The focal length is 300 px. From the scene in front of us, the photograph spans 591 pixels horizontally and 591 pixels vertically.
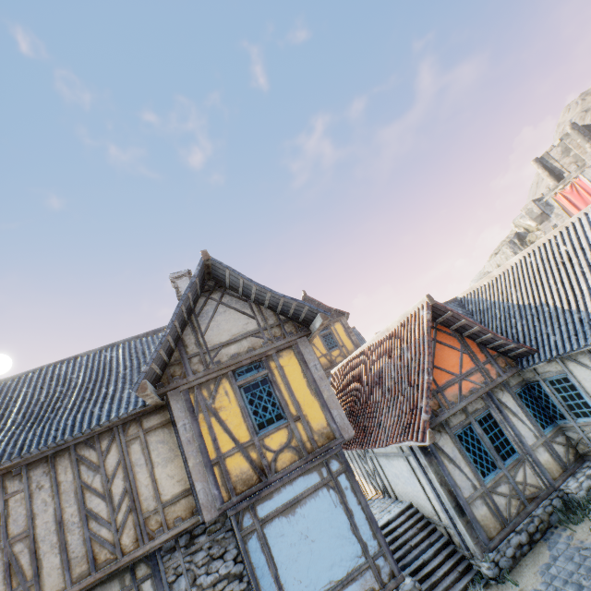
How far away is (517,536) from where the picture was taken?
7.18 metres

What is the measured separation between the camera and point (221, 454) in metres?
7.04

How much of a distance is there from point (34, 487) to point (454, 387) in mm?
10730

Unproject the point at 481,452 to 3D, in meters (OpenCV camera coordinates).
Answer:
(5.11, 4.30, 8.12)

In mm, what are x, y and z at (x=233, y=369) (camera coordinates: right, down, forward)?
(-1688, 2013, 8000)

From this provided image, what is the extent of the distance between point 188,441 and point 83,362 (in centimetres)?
540

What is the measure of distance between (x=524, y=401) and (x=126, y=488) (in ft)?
37.2

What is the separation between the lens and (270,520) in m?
6.62

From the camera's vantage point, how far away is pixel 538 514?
24.7 feet

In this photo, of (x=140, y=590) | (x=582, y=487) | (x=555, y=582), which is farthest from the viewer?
(x=582, y=487)

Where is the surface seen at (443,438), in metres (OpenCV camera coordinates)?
(4.06, 3.90, 8.09)

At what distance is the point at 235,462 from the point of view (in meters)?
7.07

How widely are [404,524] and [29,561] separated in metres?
9.02

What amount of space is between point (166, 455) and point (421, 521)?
23.9 ft

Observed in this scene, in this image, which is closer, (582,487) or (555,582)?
(555,582)

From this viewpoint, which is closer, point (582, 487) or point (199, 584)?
point (199, 584)

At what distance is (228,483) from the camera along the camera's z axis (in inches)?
268

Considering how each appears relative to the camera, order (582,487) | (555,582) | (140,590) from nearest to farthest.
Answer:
(555,582), (140,590), (582,487)

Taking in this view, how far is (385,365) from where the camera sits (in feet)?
33.1

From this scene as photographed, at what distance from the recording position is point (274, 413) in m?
7.77

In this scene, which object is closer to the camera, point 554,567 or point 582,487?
point 554,567

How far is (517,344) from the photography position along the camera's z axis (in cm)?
860

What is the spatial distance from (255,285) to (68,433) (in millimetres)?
5655
